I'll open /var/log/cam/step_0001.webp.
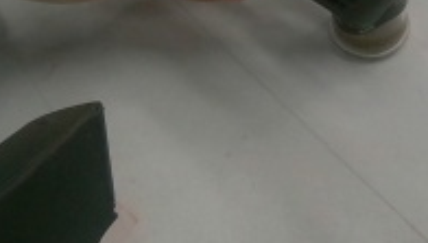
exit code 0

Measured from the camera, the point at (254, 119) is 23.2 cm away.
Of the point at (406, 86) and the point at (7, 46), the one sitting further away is the point at (7, 46).
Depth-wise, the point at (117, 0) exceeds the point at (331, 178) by 9.4 cm.
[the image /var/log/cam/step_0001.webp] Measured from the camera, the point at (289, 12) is 26.3 cm away.
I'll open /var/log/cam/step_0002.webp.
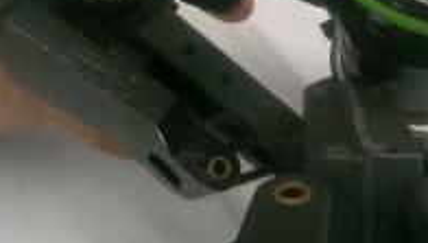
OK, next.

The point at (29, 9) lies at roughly 7.5 cm from the camera.
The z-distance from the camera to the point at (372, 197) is 8.6 cm.
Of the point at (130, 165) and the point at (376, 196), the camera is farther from the point at (130, 165).
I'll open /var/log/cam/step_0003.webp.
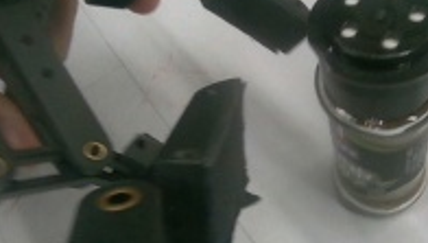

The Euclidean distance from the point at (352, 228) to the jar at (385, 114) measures 8.4 cm.
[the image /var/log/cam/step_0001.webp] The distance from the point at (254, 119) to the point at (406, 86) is 7.7 cm.
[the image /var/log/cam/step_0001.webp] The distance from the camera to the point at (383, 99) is 22.0 cm.
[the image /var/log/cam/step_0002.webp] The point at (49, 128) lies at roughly 12.7 cm from the camera.
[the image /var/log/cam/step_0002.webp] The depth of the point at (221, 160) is 8.6 cm.
